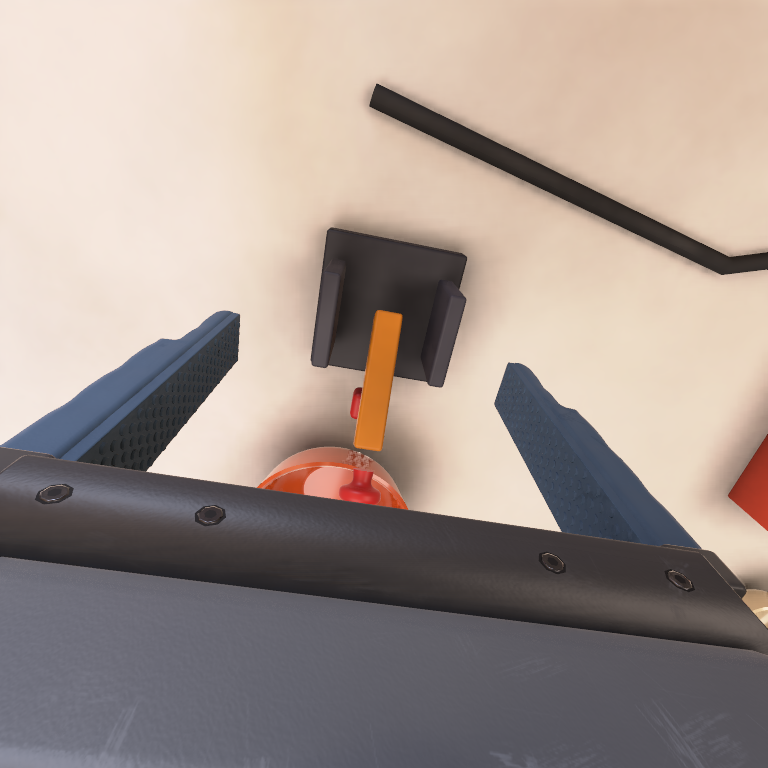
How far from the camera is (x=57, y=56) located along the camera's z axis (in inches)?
9.31

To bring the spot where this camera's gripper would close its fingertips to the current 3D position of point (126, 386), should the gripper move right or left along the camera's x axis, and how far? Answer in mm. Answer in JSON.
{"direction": "left", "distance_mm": 67}

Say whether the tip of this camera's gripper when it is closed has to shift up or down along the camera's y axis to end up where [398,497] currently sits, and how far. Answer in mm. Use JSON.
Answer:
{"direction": "down", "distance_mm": 90}

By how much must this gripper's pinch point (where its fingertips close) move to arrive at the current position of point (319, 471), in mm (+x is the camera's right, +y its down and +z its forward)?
(-47, 82, 138)

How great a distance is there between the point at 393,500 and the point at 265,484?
0.103m

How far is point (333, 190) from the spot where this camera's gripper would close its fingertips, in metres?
0.127

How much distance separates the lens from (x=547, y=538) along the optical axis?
0.080 m

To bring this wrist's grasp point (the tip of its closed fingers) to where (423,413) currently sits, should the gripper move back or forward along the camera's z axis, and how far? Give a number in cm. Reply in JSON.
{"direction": "forward", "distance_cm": 12.5}

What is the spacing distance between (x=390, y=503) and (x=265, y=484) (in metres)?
0.105

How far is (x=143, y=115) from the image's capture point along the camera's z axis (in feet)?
0.815

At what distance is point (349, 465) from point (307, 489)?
0.278 ft

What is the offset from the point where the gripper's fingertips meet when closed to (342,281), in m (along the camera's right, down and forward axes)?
(-0.019, -0.049, 0.044)

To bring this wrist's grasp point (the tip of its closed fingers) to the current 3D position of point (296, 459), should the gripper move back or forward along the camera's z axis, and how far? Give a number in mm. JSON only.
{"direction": "forward", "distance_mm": 91}

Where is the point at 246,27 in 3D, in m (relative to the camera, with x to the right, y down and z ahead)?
(-0.075, -0.195, 0.232)

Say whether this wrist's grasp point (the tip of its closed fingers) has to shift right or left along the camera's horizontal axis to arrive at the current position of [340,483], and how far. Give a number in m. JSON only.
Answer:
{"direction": "left", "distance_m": 0.031}

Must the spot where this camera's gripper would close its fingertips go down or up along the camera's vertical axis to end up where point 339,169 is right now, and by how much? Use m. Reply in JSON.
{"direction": "up", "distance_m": 0.121}

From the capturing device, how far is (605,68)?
0.796 feet

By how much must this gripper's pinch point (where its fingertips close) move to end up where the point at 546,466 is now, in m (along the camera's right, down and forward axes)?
(0.064, 0.041, -0.054)

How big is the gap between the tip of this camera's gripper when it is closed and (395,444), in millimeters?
150

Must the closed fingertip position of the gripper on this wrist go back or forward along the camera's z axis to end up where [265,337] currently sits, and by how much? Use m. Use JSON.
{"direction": "forward", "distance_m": 0.098}
